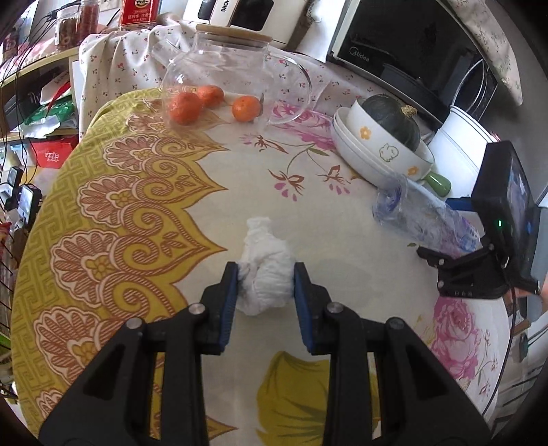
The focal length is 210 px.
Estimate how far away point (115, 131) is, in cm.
18.3
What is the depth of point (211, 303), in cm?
8.1
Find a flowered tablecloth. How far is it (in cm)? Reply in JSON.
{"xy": [144, 192], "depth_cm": 15.1}
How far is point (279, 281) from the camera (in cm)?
10.8
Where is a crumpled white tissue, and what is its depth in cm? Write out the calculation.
Location: (263, 268)
Edges: (238, 266), (293, 266)
Apparent size = 293 − 238 = 55 px
True size ≈ 3.0 cm
Distance = focal length × true size ÷ apparent size = 210 × 3.0 ÷ 55 = 11.5 cm
